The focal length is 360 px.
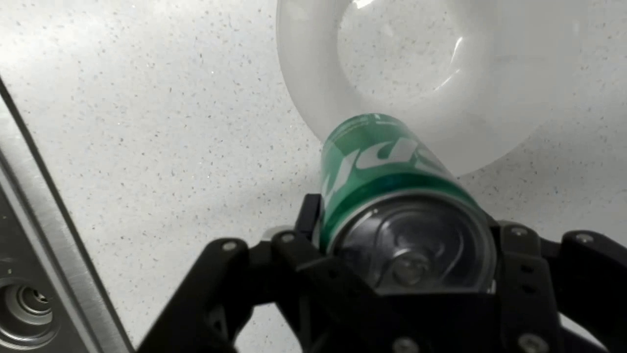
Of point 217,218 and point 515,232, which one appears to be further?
point 217,218

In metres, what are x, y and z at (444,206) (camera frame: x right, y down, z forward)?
(0.043, 0.010, 0.122)

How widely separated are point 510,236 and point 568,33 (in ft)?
0.979

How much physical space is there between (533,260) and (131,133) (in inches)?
12.76

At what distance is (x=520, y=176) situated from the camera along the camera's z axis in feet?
1.174

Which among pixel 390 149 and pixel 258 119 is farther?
pixel 258 119

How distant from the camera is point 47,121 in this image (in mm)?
317

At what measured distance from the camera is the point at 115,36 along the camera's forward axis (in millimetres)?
302

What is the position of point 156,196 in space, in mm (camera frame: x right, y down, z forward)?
(-151, 19, 340)

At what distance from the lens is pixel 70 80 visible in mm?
309

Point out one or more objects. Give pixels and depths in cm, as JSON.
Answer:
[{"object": "bowl", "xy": [306, 73], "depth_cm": 31.3}]

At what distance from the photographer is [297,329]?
0.367 ft

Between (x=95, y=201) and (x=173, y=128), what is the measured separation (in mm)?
104

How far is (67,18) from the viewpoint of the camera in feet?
0.973

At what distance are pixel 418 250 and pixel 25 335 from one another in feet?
1.448

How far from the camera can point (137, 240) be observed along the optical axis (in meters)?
0.351

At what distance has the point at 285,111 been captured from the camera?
1.075ft

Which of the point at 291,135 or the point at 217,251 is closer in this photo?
the point at 217,251
